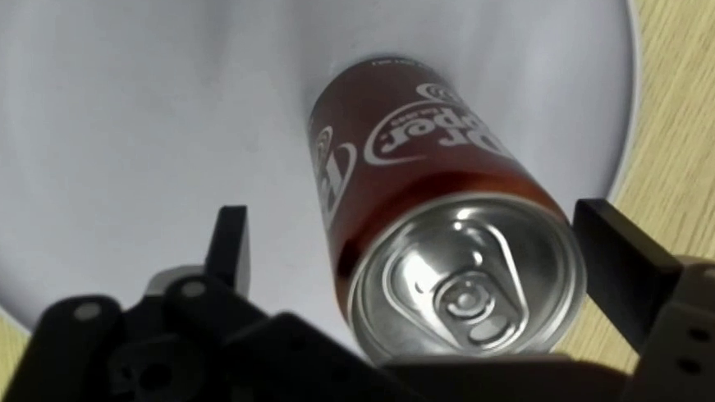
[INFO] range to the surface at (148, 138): 22.1cm
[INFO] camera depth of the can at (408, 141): 14.9cm
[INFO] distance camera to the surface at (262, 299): 26.4cm
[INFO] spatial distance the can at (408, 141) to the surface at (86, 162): 13.9cm
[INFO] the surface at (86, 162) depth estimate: 22.3cm
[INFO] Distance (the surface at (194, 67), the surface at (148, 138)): 3.4cm
